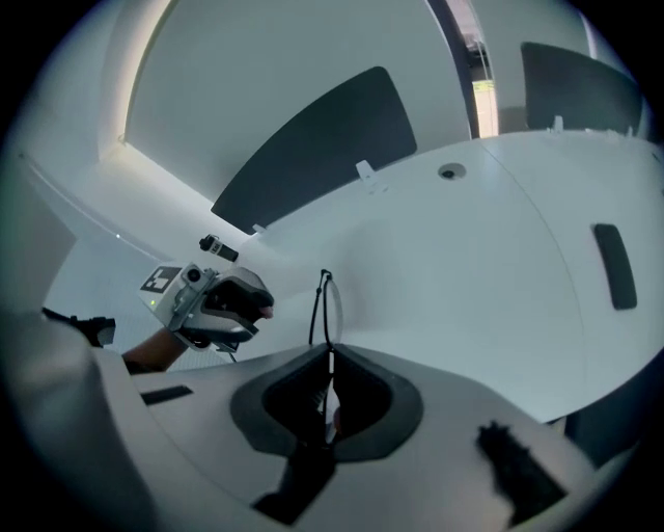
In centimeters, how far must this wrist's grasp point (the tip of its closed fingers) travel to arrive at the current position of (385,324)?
17.5

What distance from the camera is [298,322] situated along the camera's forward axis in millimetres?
346

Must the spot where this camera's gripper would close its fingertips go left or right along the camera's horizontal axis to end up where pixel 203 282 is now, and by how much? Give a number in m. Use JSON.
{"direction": "left", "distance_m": 0.166}

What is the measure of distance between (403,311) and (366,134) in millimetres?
414

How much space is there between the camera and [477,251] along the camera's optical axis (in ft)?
0.670

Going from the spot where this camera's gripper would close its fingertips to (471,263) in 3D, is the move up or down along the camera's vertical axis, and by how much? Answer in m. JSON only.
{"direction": "up", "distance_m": 0.054}

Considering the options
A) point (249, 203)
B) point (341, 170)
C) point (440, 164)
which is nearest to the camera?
point (440, 164)

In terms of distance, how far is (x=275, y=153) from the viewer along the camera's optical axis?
0.376 meters

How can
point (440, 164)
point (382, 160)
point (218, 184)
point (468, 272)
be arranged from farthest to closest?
point (218, 184)
point (382, 160)
point (440, 164)
point (468, 272)

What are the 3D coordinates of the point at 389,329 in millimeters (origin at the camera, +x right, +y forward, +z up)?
(93, 238, -108)

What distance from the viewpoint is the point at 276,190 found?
1.631ft

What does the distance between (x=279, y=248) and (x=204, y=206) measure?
59.0 centimetres

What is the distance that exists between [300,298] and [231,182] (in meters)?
0.465

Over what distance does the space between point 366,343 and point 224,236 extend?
0.883 m

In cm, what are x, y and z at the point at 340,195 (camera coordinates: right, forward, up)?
(2.4, 46.9, 21.5)

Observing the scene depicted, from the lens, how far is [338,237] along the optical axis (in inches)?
15.52

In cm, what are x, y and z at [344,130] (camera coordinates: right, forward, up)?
(3.0, 31.9, 33.3)

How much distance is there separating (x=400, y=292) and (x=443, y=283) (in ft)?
0.236

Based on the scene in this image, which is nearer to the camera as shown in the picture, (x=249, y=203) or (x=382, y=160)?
(x=382, y=160)

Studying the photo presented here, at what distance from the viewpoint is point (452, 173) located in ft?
0.927

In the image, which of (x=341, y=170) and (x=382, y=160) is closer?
(x=382, y=160)

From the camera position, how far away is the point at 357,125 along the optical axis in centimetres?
30.5

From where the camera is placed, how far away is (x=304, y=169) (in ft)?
1.406

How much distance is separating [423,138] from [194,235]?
1022mm

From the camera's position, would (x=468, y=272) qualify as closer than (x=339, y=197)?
Yes

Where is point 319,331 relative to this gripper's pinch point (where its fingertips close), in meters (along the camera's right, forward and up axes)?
(-0.022, 0.201, -0.087)

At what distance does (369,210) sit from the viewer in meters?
0.376
